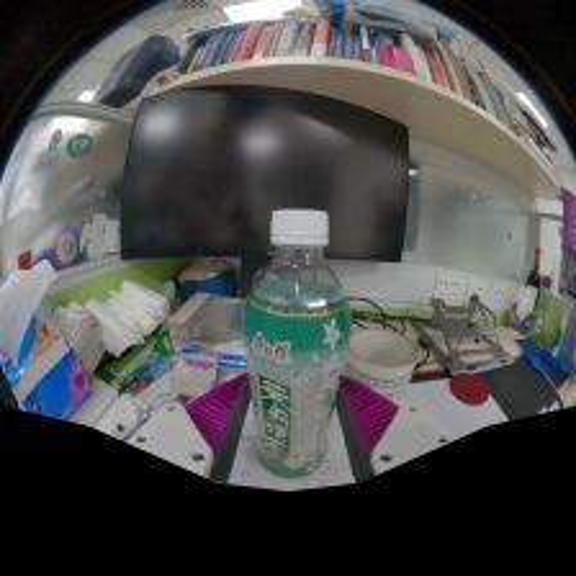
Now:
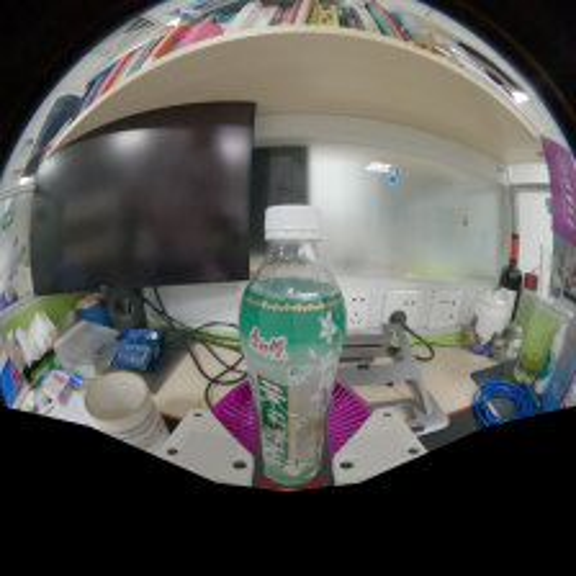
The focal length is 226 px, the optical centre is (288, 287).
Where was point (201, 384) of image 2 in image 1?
hidden
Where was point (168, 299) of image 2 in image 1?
hidden
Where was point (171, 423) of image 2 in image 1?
hidden
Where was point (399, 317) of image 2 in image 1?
[476, 298]
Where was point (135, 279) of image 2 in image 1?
hidden
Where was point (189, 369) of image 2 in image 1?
hidden
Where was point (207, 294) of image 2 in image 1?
[348, 272]
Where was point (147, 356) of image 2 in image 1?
hidden
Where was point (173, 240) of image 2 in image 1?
[353, 220]
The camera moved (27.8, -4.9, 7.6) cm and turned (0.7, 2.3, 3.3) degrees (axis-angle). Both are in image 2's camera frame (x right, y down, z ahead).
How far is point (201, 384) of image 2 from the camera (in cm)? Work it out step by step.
Same point in image 1: hidden, so can't triangulate
Depth ≈ 32.4 cm
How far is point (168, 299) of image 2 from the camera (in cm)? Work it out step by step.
Same point in image 1: hidden, so can't triangulate
Depth ≈ 43.9 cm
